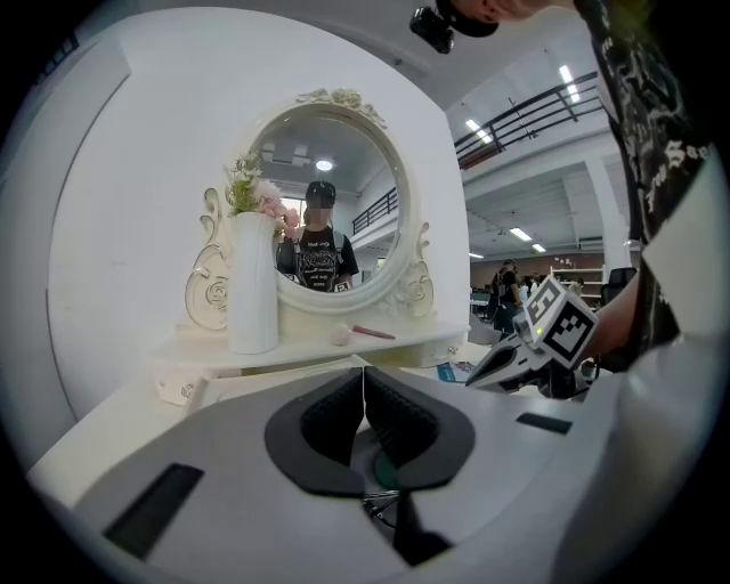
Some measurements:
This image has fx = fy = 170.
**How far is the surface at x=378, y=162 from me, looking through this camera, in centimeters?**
I'd estimate 49.3 centimeters.

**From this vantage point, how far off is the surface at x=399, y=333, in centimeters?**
I'd estimate 40.5 centimeters.

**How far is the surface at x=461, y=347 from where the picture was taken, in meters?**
0.439 meters.

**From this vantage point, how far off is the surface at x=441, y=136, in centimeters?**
Estimated at 65.8 centimeters.

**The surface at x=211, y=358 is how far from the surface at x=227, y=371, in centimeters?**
About 3.9 centimeters, straight-line.

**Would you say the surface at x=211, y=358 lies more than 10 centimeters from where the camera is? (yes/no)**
yes

